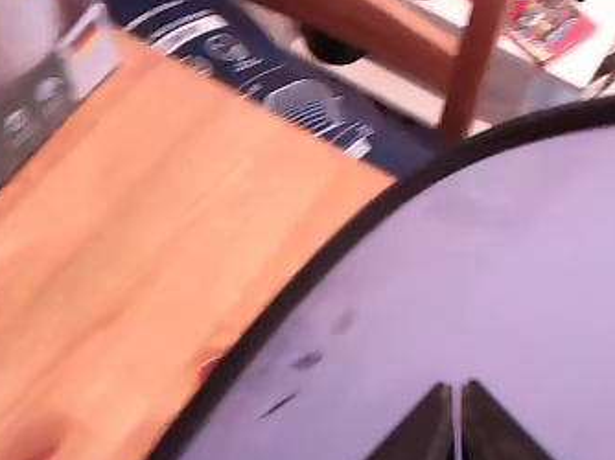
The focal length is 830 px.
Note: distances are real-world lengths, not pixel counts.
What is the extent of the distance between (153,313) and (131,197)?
7.9 cm

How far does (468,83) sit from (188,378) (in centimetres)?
42.4

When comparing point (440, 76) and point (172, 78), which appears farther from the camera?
point (440, 76)

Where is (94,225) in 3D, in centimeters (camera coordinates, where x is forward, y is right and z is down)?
(51.4, -12.3, -0.3)

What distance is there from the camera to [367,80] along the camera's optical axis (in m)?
1.09

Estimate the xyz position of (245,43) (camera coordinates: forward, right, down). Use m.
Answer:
(0.702, -0.050, -0.155)

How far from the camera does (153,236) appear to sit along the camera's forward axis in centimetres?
51.2

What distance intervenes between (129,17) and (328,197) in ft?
0.86

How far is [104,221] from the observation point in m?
0.52

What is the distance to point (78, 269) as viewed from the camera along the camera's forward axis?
1.639 ft

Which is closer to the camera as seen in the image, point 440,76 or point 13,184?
point 13,184

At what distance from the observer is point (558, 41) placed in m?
1.01

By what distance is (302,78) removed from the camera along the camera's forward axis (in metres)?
0.69

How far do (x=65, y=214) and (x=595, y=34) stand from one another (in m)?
0.75

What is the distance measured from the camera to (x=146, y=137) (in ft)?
1.79

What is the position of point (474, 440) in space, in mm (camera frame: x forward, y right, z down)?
(108, 22, 28)

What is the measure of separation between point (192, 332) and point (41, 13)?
19.3 centimetres

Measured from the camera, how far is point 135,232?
1.680 feet

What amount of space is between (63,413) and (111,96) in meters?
0.21

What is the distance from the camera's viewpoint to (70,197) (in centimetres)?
52.3
